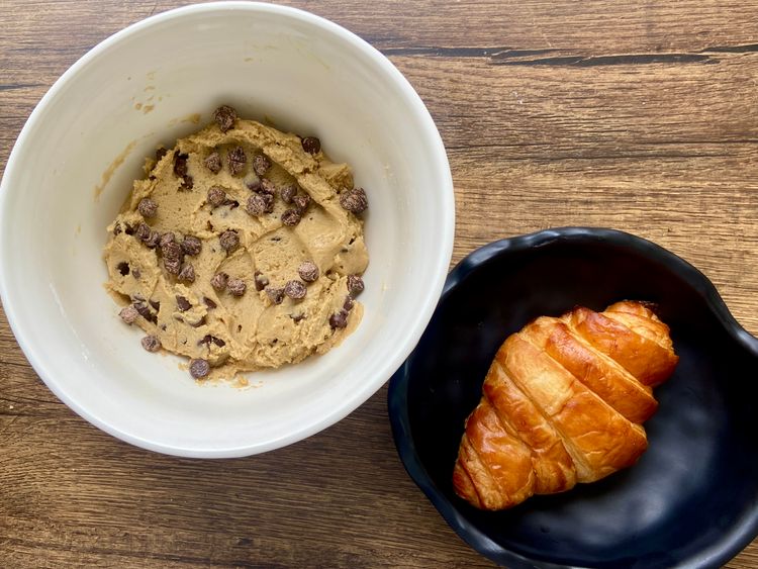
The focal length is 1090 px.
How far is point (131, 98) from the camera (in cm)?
50.6
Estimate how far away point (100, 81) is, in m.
0.49
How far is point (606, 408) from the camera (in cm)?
52.5
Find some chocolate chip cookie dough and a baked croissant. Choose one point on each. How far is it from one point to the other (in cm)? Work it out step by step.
Chocolate chip cookie dough: pixel (240, 250), depth: about 53.3 cm
Baked croissant: pixel (564, 404), depth: about 52.5 cm
Gap across the image: about 17.4 cm
Depth gap = 53.3 - 52.5 = 0.8 cm
Distance = sqrt(gap across the image^2 + depth gap^2) = sqrt(17.4^2 + 0.8^2) = 17.4 cm
